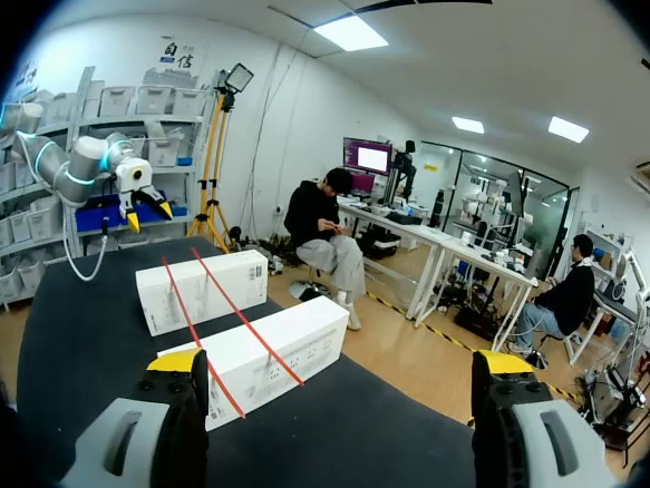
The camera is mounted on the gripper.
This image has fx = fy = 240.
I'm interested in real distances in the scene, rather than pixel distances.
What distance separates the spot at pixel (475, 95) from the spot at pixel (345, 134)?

2.17m

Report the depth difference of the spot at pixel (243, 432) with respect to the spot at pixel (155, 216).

-1.32m

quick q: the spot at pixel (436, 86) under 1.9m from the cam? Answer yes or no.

no

